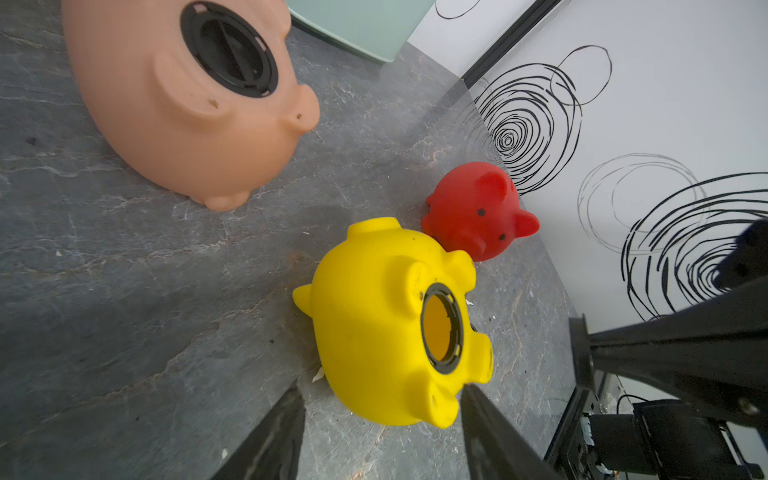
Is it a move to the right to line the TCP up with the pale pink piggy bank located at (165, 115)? no
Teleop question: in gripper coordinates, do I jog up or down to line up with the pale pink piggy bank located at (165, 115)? up
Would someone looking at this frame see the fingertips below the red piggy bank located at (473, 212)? yes
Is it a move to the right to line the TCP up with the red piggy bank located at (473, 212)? yes
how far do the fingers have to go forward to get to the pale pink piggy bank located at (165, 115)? about 0.059 m
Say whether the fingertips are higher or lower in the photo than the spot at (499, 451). higher
